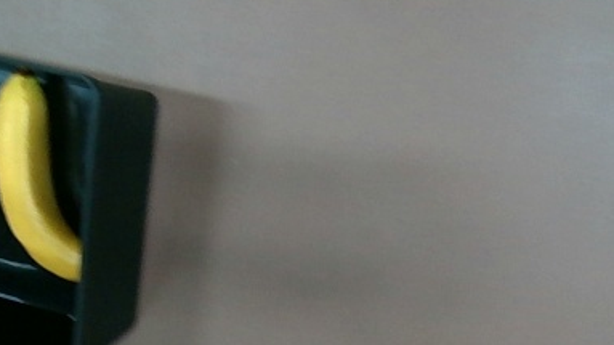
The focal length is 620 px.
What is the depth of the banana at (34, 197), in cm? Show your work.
Physical size ≈ 16.6 cm
Edges: (5, 82), (53, 273)
Apparent size = √((53 − 5)² + (273 − 82)²) = 197 px
Depth = focal length × physical size ÷ apparent size = 620 × 16.6 ÷ 197 = 52.2 cm
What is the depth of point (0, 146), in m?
0.523
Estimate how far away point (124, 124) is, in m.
0.480
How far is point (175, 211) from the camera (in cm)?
55.1
